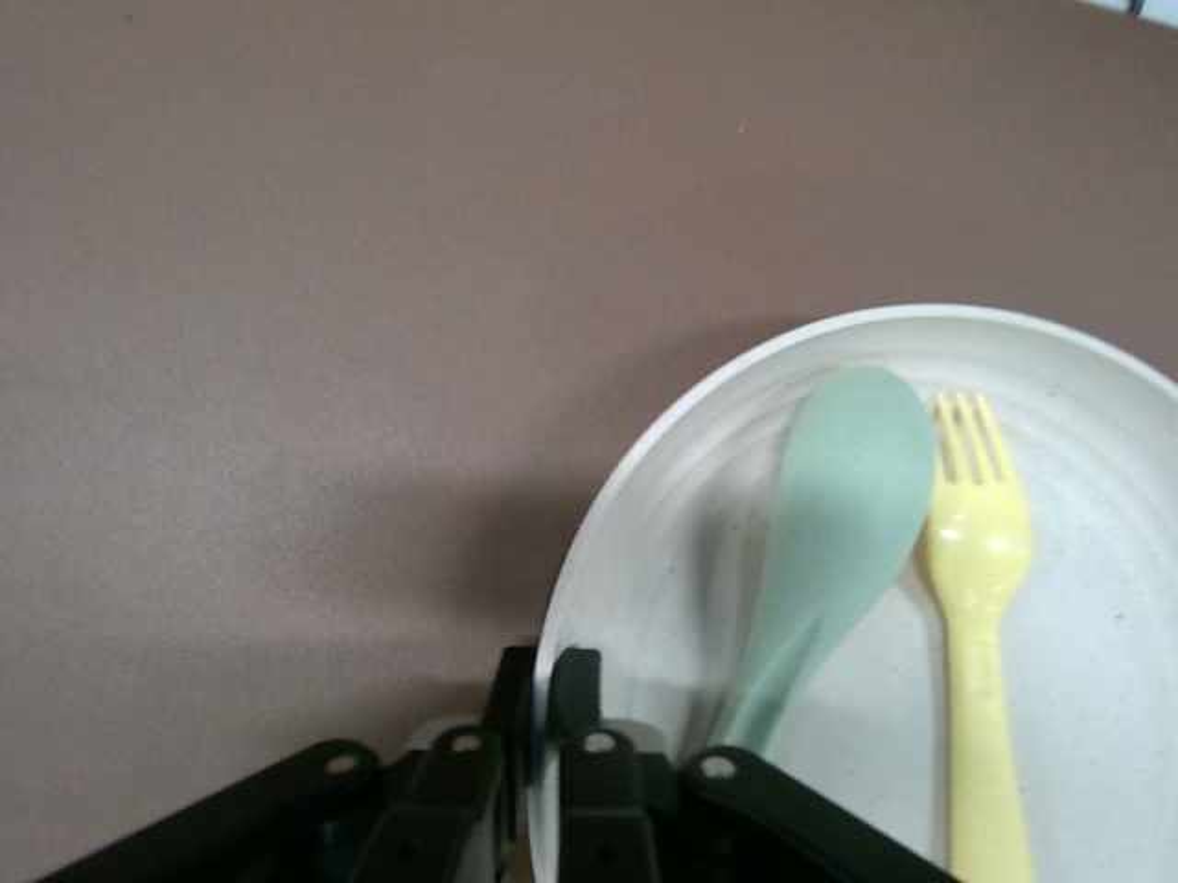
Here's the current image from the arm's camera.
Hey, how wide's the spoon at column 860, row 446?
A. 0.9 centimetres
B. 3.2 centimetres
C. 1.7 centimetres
B
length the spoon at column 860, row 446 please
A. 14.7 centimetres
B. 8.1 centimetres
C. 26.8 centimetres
B
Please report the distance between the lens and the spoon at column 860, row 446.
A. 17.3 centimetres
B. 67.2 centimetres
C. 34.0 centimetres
A
